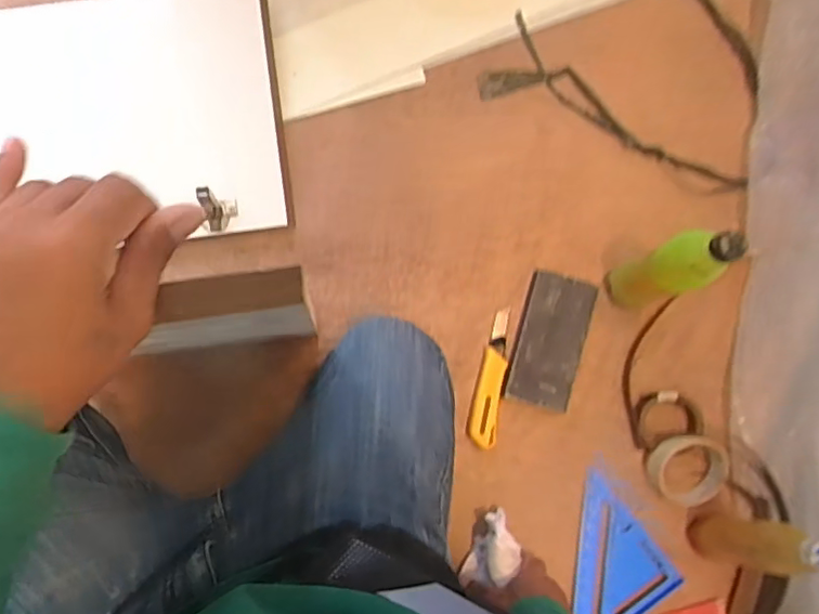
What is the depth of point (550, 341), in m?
0.80
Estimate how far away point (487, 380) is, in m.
0.81
